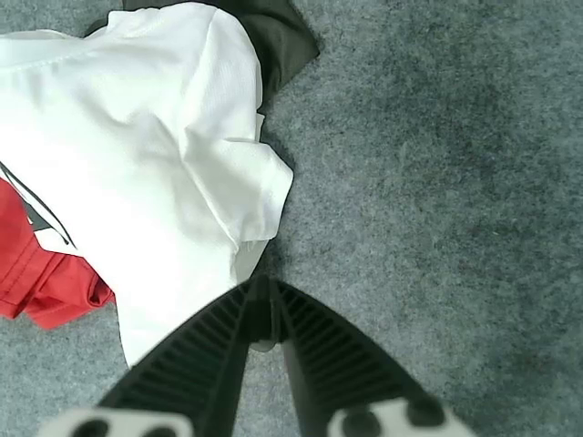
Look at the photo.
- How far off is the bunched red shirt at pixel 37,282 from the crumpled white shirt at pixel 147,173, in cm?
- It's about 13.1 centimeters.
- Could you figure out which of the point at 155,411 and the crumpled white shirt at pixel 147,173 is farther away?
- The crumpled white shirt at pixel 147,173 is more distant.
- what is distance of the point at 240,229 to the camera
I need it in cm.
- Roughly 21.7 centimeters from the viewpoint.
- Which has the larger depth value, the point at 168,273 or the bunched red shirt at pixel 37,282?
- The bunched red shirt at pixel 37,282, I'd say.
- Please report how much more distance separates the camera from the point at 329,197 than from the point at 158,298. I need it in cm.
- 5.0 centimeters behind.
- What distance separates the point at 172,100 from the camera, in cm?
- It's roughly 20.1 centimeters from the lens.
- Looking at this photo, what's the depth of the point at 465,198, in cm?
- Roughly 25.0 centimeters.
